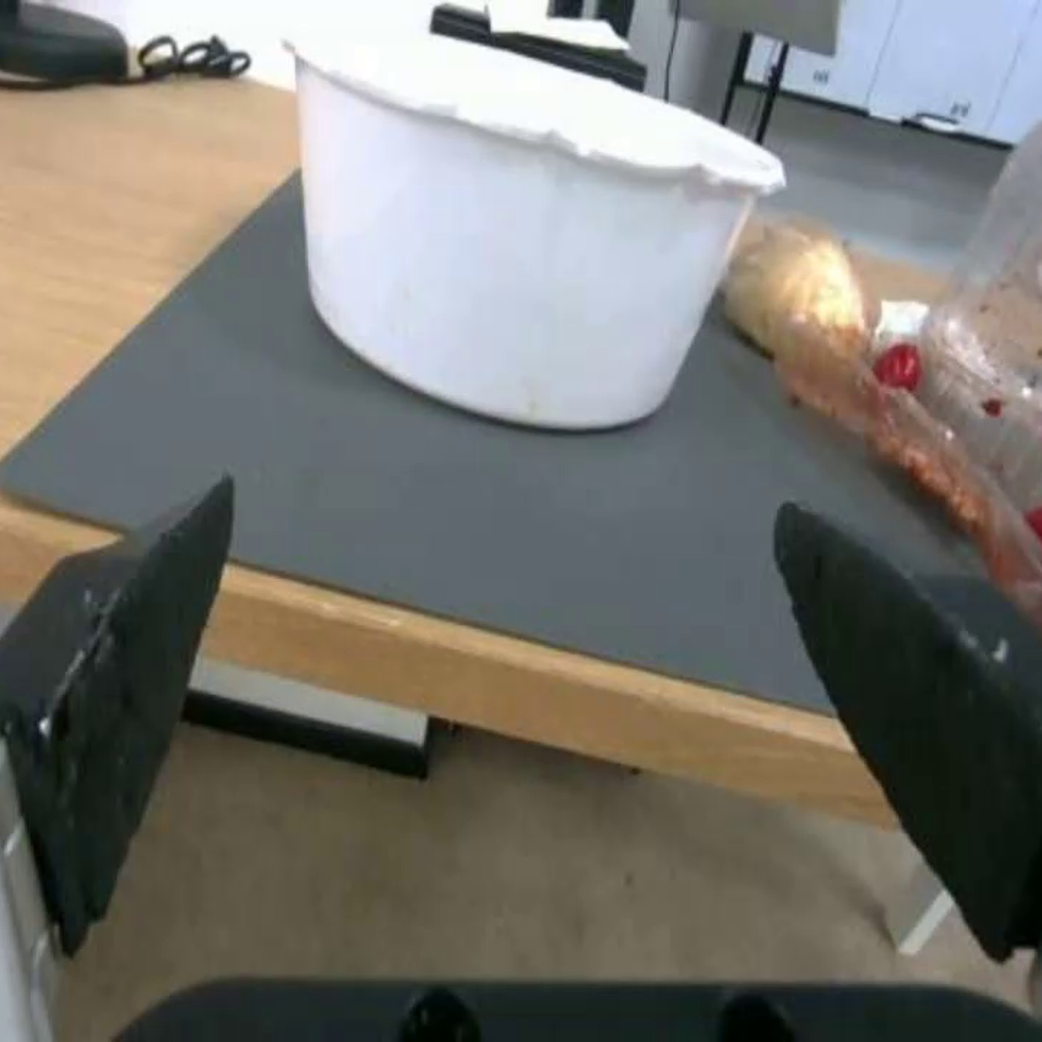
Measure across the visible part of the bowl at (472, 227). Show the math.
Actual span ≈ 18.3 cm
Opposite edges: (301, 178), (711, 295)
Apparent span = √((711 − 301)² + (295 − 178)²) = 426 px
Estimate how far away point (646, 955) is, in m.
1.068
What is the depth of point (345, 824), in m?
1.121
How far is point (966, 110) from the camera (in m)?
2.562
